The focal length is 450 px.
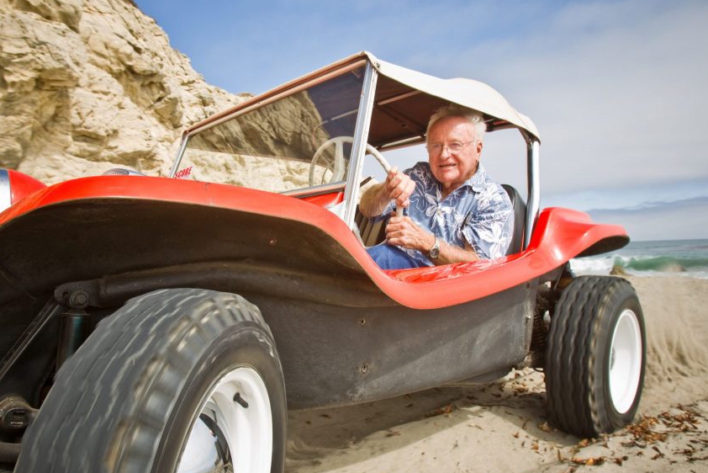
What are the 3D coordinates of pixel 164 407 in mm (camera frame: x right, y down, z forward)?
(-315, 283, 727)

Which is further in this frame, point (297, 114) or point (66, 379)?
point (297, 114)

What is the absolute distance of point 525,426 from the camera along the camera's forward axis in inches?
90.4

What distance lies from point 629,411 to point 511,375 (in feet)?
3.02

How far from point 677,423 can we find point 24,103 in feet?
27.1

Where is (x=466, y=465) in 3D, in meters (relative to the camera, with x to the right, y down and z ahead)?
(0.45, 0.93, 1.87)

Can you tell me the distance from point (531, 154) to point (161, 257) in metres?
2.20

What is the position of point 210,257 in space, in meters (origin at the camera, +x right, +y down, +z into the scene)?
(-0.34, 0.05, 1.05)

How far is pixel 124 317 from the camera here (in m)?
0.81

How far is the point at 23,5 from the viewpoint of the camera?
699 cm

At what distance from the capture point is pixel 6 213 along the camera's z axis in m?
0.78

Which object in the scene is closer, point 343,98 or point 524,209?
point 343,98

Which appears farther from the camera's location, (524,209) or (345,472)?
(524,209)

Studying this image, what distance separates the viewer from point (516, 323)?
2069 mm

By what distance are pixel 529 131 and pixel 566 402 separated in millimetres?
1411

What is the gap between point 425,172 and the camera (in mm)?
2651

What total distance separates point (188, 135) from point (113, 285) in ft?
5.19

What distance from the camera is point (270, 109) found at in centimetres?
193

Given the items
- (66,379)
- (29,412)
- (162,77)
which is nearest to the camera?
(66,379)

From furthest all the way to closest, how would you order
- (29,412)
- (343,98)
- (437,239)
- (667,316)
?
(667,316) → (437,239) → (343,98) → (29,412)

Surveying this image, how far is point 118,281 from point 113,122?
26.9ft

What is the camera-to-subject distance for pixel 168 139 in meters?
9.62

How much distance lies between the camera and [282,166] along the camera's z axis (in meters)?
2.00
